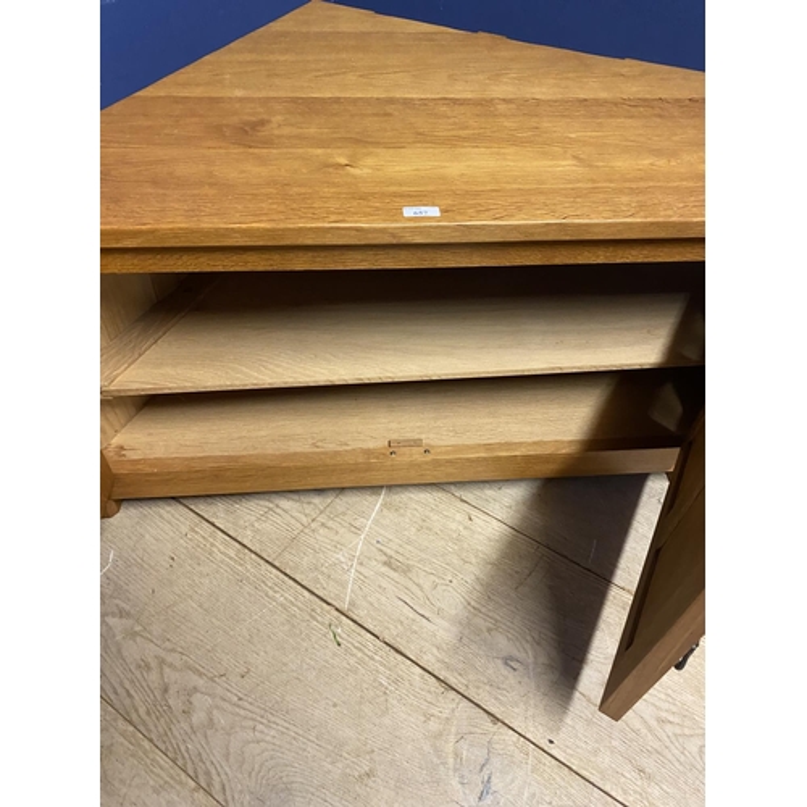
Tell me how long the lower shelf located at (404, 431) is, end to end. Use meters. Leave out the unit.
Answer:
0.9
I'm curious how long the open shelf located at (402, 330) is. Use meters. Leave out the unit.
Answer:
0.8
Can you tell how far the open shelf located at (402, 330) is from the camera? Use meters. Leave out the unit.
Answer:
1.5
